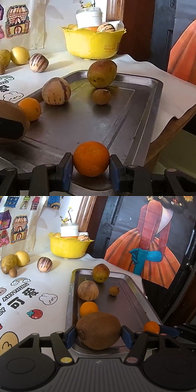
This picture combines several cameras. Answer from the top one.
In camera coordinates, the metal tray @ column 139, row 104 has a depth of 29 centimeters.
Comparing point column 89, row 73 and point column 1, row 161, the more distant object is point column 89, row 73.
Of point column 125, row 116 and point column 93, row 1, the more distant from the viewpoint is point column 93, row 1.
